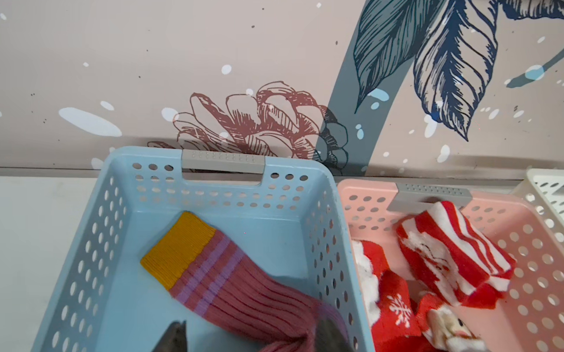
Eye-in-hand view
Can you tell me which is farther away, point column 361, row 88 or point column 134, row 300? Point column 361, row 88.
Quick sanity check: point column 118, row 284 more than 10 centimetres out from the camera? Yes.
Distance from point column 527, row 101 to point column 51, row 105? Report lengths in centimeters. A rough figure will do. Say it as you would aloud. Fifty-nine centimetres.
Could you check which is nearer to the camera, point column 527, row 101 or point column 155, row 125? Point column 155, row 125.
